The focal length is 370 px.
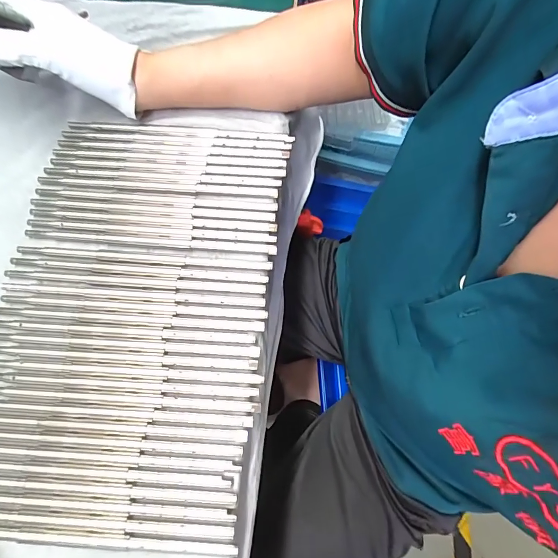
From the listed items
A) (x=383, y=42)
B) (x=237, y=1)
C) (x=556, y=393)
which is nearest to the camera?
(x=556, y=393)

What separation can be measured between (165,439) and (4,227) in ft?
0.738

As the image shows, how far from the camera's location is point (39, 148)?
32.7 cm

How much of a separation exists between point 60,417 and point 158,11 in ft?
1.294

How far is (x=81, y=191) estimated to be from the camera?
0.318 m

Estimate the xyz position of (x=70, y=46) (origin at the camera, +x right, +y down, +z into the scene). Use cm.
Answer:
(-15.9, -17.7, 27.7)

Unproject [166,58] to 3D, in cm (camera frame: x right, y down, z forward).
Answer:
(-9.6, -18.6, 30.9)

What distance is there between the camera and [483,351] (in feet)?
0.641

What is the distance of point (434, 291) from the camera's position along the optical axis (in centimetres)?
22.2

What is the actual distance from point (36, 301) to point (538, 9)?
366 millimetres

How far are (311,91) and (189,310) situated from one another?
22.2 cm

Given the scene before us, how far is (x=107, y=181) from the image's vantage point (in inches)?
12.66

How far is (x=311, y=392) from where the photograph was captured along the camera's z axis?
2.171 ft

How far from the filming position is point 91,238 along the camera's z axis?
30.6 centimetres

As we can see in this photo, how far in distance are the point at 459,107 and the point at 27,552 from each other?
38.9 centimetres

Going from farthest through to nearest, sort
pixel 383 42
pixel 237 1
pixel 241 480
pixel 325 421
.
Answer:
pixel 325 421 → pixel 237 1 → pixel 383 42 → pixel 241 480

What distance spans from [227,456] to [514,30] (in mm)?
303

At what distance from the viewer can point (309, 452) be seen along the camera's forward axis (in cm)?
49.1

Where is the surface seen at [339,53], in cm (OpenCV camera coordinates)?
(5.0, -18.8, 31.0)

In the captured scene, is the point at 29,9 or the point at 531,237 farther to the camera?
the point at 29,9

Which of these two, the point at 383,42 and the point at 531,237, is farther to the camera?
the point at 383,42

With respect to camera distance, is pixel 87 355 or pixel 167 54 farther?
pixel 167 54

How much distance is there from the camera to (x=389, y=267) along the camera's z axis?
24.4 centimetres
